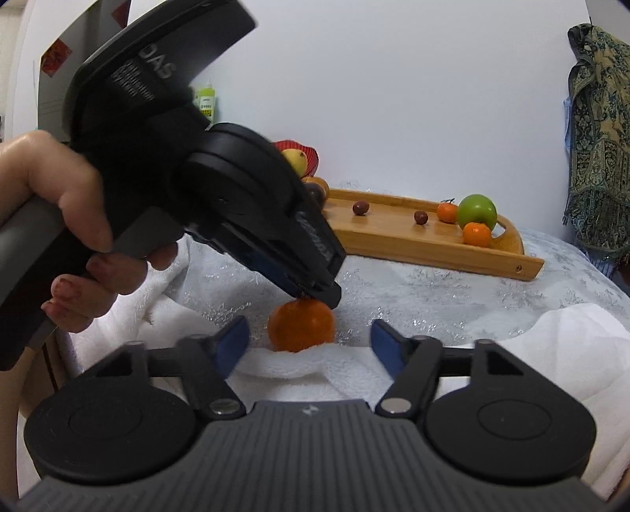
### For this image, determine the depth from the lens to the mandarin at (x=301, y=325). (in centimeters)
Depth: 15.7 centimeters.

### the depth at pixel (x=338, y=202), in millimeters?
Estimated at 498 millimeters.

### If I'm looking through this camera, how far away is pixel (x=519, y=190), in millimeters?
Maybe 633 millimeters.

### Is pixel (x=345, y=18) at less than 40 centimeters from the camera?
nope

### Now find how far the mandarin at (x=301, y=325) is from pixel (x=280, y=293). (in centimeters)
~7.5 centimeters

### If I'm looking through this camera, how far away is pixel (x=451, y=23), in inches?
Estimated at 21.6 inches.

